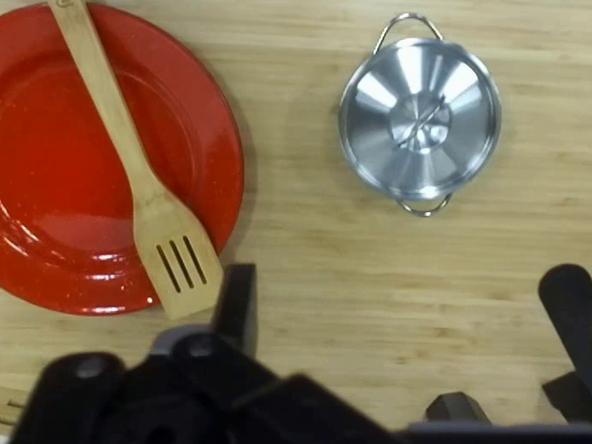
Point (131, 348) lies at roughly 59 centimeters from the camera.
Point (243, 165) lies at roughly 51 centimeters from the camera.
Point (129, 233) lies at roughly 55 centimeters from the camera.
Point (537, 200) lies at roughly 54 centimeters from the camera.
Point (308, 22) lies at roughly 49 centimeters from the camera.
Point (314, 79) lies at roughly 50 centimeters from the camera.
